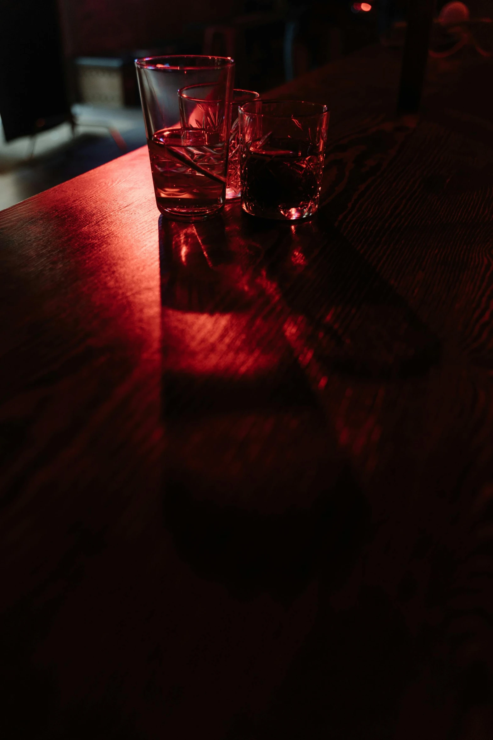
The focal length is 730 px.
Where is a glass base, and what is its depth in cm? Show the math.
Location: (279, 213)
Opposite edges: (243, 209), (314, 214)
Size in the image = √((314 - 243)² + (214 - 209)²) = 71 px
True size ≈ 6.4 cm
Distance = focal length × true size / size in the image = 730 × 6.4 / 71 = 65.8 cm
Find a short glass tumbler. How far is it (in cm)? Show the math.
Location: (187, 131)
Opposite edges: (184, 57), (191, 220)
Size in the image = √((191 - 184)² + (220 - 57)²) = 163 px
True size ≈ 14.1 cm
Distance = focal length × true size / size in the image = 730 × 14.1 / 163 = 63.1 cm
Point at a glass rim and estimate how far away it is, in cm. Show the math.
Location: (183, 66)
Opposite edges: (135, 63), (233, 61)
Size in the image = √((233 - 135)² + (63 - 61)²) = 98 px
True size ≈ 8.5 cm
Distance = focal length × true size / size in the image = 730 × 8.5 / 98 = 63.3 cm
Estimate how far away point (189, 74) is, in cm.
61.4
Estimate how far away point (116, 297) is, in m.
0.542
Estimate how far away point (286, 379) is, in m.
0.466
